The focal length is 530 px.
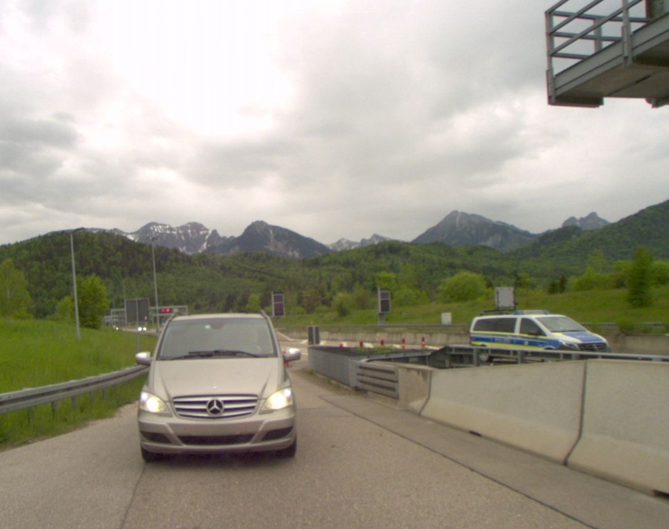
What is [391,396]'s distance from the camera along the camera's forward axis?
11.1 meters

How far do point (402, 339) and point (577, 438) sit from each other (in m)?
34.5

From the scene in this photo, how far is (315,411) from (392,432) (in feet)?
8.65

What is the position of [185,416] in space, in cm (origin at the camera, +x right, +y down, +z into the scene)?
(-163, 162, 537)

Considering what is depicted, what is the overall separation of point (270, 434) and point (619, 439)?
3.40m

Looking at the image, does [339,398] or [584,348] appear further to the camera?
[584,348]

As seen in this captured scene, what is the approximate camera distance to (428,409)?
9331 mm

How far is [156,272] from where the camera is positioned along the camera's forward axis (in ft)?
160

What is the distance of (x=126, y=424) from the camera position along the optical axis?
9203 mm

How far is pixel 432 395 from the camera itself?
9.28 m

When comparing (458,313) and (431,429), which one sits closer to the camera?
(431,429)

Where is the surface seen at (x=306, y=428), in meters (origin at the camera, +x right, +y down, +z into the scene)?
(-0.53, 2.80, 8.79)

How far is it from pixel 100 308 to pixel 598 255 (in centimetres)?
6216

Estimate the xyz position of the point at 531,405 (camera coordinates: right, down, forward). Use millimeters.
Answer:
(2308, 1750, 6865)

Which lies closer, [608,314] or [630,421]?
[630,421]

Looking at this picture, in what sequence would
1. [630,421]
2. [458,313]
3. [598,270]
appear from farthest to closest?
1. [598,270]
2. [458,313]
3. [630,421]

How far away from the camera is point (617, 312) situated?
2057 inches

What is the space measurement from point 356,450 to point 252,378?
2.13 m

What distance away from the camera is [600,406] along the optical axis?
586 cm

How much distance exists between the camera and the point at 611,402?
5775 millimetres

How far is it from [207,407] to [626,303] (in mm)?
57602

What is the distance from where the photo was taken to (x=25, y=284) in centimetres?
5697

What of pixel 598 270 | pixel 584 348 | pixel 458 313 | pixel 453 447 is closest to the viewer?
pixel 453 447
